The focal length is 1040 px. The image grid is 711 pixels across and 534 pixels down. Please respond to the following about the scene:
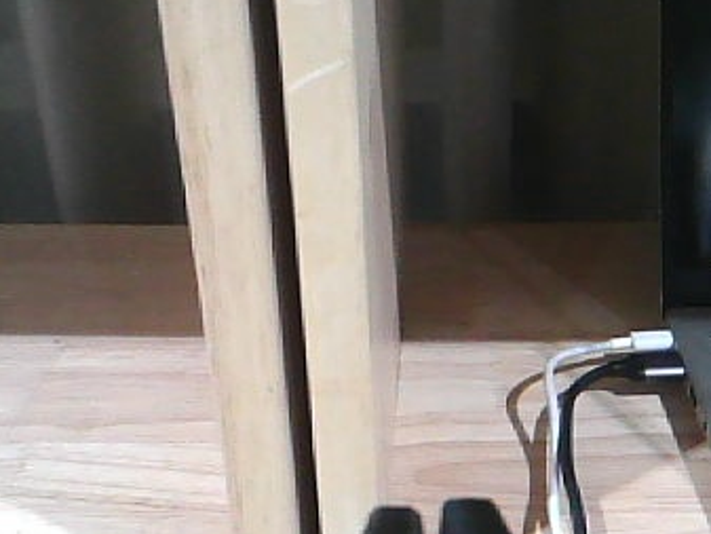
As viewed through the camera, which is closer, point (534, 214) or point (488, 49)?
point (488, 49)

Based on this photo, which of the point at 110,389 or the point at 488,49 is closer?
the point at 110,389

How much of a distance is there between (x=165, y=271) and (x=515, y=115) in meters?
0.224

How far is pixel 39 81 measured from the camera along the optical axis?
65.1cm

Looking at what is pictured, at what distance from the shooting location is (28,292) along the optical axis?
0.522 m

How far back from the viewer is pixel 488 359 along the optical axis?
1.458 feet

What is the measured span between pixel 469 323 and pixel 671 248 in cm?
9.7

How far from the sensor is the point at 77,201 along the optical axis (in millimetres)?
683

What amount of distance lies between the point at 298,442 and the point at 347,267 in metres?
0.057

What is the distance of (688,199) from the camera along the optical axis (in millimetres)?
443

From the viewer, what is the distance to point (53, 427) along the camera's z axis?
0.412 meters

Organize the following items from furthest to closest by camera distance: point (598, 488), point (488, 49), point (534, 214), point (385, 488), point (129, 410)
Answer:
point (534, 214) > point (488, 49) > point (129, 410) > point (598, 488) > point (385, 488)

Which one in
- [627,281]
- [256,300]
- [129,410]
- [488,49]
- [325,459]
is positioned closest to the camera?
[256,300]

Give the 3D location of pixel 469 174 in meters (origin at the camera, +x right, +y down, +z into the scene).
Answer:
(0.069, -0.056, 0.630)

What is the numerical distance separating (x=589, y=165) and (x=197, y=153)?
1.371 feet

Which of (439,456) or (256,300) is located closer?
(256,300)

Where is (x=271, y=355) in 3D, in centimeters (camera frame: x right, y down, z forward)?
(-2.2, 2.3, 27.2)

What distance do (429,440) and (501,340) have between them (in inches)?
3.16

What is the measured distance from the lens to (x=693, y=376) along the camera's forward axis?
40.0 centimetres

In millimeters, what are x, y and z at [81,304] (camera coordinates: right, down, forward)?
(-130, 19, 507)

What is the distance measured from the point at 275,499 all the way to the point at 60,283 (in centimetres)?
27.1

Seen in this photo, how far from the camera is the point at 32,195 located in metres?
0.688

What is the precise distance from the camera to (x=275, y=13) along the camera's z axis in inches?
9.79
